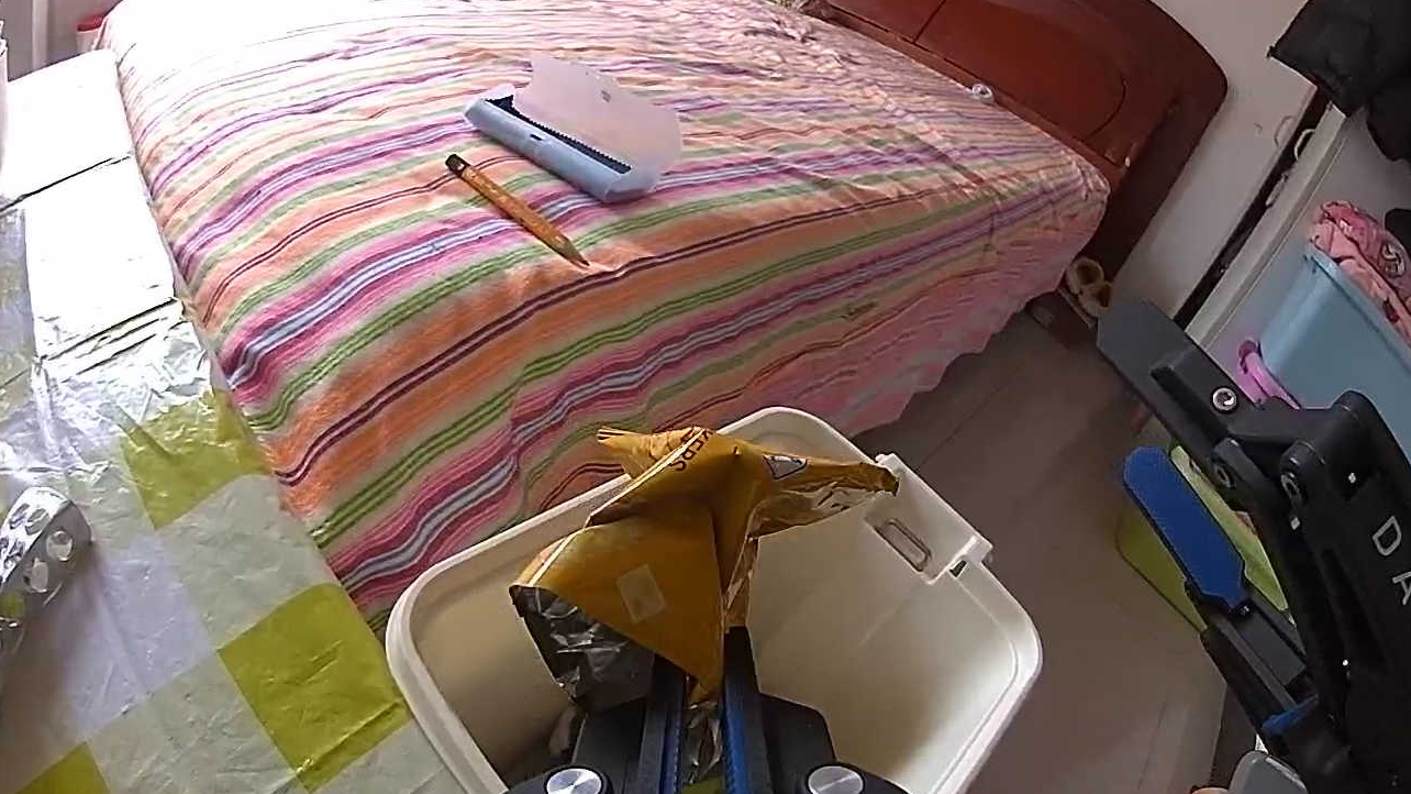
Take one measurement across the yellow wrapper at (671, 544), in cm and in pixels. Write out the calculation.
Physical span ~ 4.9 cm
Opposite edges: (555, 674), (759, 448)
Span in pixels = sqrt((759 - 555)**2 + (674 - 448)**2) = 304 px
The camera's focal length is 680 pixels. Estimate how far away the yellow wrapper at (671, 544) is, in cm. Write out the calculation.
Depth = focal length * physical span / span in pixels = 680 * 4.9 / 304 = 11.0 cm
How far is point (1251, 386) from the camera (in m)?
0.839
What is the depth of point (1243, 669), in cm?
14.6
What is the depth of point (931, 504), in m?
0.301
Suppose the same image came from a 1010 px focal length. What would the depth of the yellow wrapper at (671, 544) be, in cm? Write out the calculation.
Depth = focal length * physical span / span in pixels = 1010 * 4.9 / 304 = 16.3 cm
